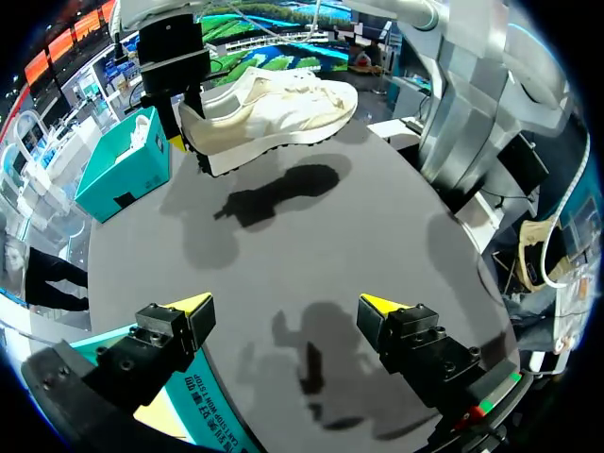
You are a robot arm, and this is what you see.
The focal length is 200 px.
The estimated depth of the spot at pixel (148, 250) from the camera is 366 millimeters.
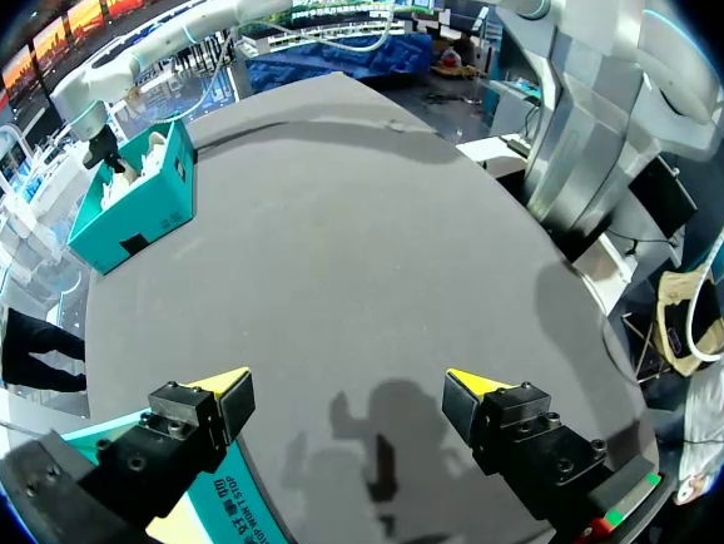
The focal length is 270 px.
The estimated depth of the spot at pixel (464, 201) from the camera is 460 millimeters.
